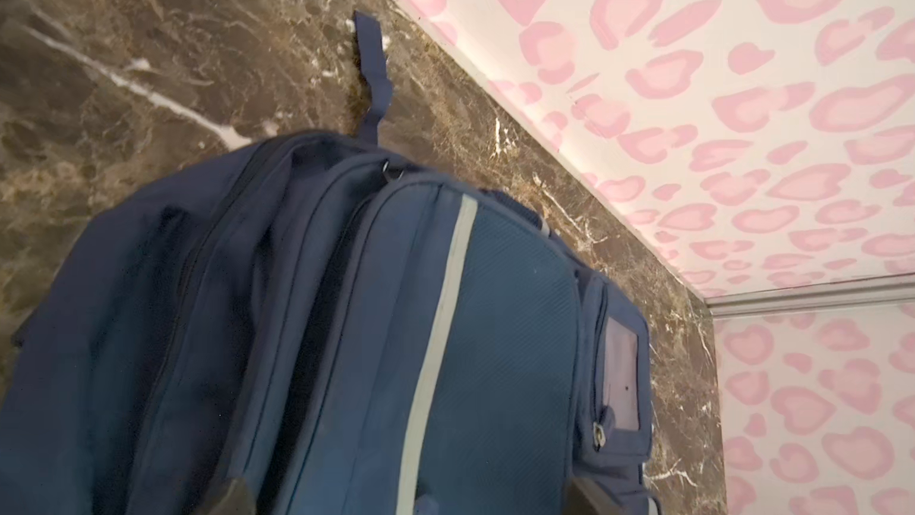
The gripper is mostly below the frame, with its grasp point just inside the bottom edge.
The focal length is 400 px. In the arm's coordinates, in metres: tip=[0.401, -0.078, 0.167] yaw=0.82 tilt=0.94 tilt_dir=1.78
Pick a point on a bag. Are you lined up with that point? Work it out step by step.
Bag: pixel (497, 348)
Spot straight below the gripper: (292, 463)
Gap right in the image: about 0.103 m
Gap up in the image: about 0.042 m
Image right, in the arm's axes = (cos(yaw), sin(yaw)) = (cos(0.82), sin(0.82)) = (0.682, 0.731)
Image up, in the arm's axes = (-sin(yaw), cos(yaw)) = (-0.731, 0.682)
Move = gap right * image right + gap up * image up = 0.103 * (0.682, 0.731) + 0.042 * (-0.731, 0.682) = (0.040, 0.104) m
New position = tip + move = (0.401, -0.078) + (0.040, 0.104) = (0.441, 0.026) m
Distance to move = sqrt(0.040^2 + 0.104^2) = 0.111 m
Lined up (within 0.02 m)? 0.111 >= 0.02, so no
